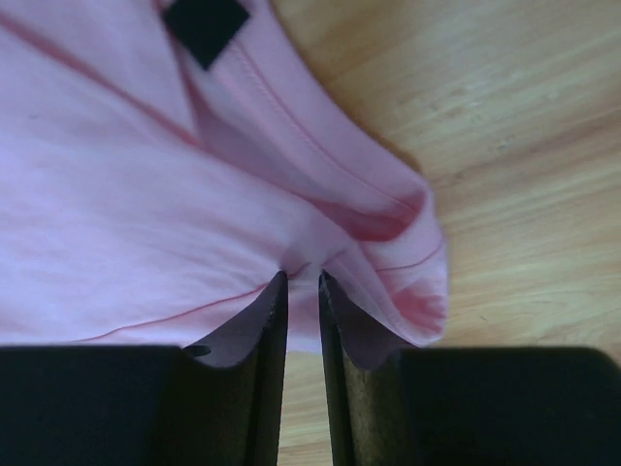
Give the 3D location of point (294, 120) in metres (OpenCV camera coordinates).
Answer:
(-0.003, -0.032, 0.111)

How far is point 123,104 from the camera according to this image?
11.1 centimetres

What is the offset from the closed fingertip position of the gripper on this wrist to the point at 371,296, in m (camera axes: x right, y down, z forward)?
(0.027, 0.006, 0.004)

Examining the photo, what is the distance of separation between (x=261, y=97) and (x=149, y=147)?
4.1cm

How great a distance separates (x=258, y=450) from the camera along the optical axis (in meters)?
0.074

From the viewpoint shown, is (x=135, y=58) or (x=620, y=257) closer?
(x=135, y=58)

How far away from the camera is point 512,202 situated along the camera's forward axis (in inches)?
4.91

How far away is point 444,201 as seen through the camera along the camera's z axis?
12.7 centimetres

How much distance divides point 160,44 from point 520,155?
109mm

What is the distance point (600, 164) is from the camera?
112mm

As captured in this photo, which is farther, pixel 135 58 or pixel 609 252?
pixel 609 252

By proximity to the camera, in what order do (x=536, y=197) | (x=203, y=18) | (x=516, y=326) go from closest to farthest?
(x=203, y=18)
(x=536, y=197)
(x=516, y=326)

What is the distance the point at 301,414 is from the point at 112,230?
0.176 m

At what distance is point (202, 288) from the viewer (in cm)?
16.5

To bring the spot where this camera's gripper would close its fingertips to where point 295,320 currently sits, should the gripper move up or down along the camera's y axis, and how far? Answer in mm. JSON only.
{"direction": "down", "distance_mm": 20}

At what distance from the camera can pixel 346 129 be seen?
11.2cm

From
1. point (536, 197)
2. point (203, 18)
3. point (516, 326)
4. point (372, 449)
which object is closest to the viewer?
point (372, 449)

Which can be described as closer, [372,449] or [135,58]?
[372,449]

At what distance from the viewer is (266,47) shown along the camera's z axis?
9.9 centimetres

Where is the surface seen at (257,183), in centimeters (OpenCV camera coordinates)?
(-1.6, -1.6, 12.6)

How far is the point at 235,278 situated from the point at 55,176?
0.075 m

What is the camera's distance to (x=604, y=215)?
0.124m

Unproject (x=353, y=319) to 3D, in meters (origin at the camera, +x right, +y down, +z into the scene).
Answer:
(0.012, 0.023, 0.096)

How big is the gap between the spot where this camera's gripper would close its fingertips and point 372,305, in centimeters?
3.0

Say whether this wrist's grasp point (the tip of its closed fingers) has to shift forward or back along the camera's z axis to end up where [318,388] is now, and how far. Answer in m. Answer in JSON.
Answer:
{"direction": "forward", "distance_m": 0.074}

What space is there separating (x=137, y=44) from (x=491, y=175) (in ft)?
0.364

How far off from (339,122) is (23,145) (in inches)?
4.12
